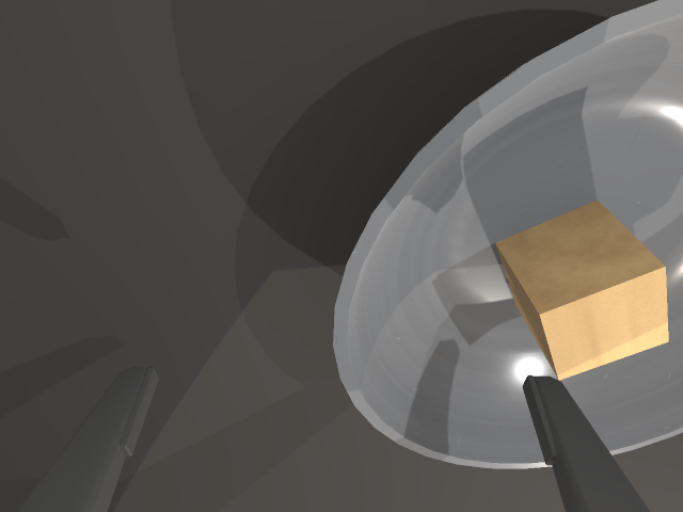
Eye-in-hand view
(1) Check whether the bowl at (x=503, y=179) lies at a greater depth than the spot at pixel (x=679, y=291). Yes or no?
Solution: no
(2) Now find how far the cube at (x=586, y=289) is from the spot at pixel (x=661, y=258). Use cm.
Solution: The distance is about 5.0 centimetres.
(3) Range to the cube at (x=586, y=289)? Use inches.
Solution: Maybe 4.1 inches.
